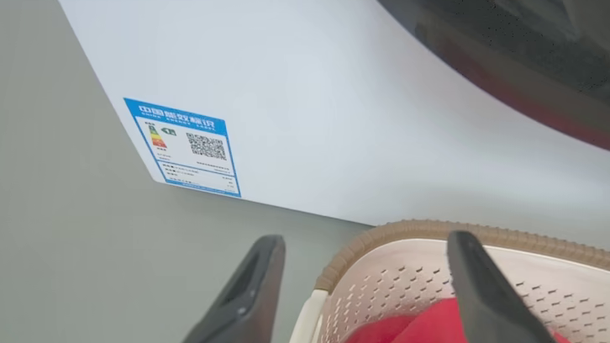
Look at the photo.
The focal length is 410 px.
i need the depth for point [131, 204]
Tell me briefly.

Approximately 482 mm.

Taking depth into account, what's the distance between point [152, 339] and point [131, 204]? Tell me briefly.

~152 mm

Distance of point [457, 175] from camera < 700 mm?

yep

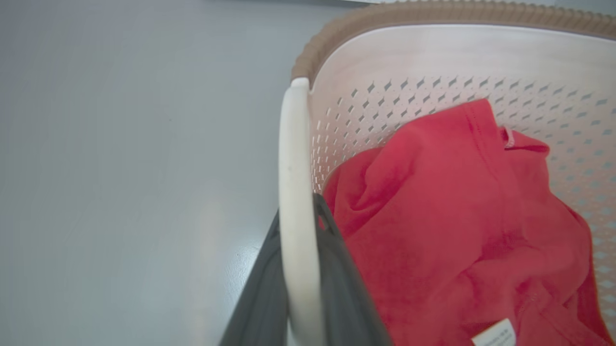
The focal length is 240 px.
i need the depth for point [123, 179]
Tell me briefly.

Approximately 377 mm.

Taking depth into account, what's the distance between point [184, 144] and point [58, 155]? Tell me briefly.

~207 mm

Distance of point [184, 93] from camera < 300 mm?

nope

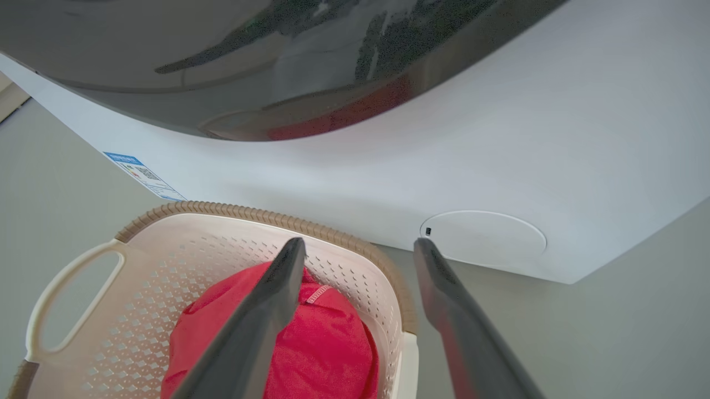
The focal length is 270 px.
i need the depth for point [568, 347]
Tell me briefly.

Approximately 282 mm.

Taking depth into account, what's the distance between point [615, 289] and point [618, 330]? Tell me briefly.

~44 mm

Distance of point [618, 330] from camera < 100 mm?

nope

